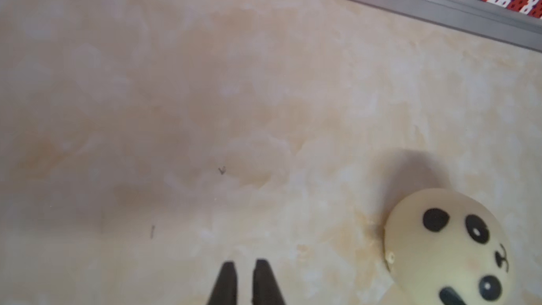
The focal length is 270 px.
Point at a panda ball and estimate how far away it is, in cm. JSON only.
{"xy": [450, 262], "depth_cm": 13.9}
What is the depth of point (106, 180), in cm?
14.1
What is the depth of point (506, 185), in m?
0.207
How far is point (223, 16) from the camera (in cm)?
17.9
